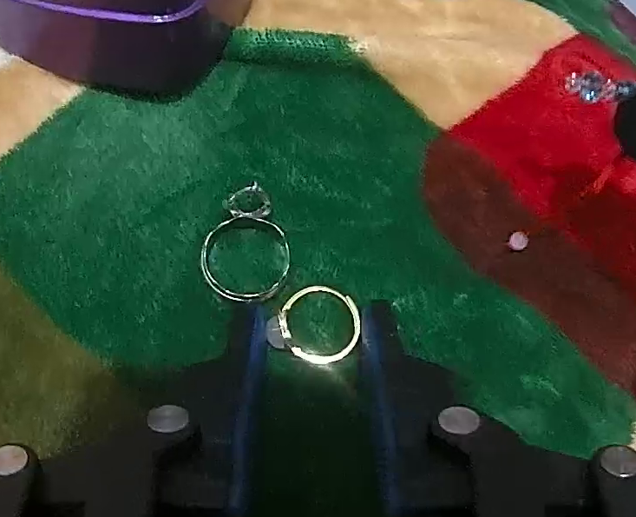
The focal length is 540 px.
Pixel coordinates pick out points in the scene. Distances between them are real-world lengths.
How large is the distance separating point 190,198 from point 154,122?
27 millimetres

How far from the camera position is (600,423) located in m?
0.125

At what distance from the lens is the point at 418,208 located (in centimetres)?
14.3

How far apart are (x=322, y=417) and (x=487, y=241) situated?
0.220ft

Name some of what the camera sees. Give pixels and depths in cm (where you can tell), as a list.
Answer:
- purple heart-shaped tin [134, 7]: 11.8 cm
- gold ring [320, 323]
- silver ring [245, 258]

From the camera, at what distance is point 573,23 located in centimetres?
20.6

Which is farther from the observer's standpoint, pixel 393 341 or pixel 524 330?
pixel 524 330

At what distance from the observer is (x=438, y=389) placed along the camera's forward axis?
94 millimetres

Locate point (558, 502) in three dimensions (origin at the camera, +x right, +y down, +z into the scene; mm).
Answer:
(35, 37, 68)

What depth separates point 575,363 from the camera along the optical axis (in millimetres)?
132

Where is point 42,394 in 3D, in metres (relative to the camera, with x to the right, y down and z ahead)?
(-0.057, 0.030, 0.100)

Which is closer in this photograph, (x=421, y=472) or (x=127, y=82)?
(x=421, y=472)

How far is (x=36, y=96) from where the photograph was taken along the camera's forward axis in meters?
0.135

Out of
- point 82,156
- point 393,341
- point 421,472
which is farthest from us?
point 82,156

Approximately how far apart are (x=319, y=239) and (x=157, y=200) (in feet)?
0.138

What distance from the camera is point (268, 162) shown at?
140 millimetres

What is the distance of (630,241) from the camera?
0.154 m

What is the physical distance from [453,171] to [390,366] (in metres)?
0.073
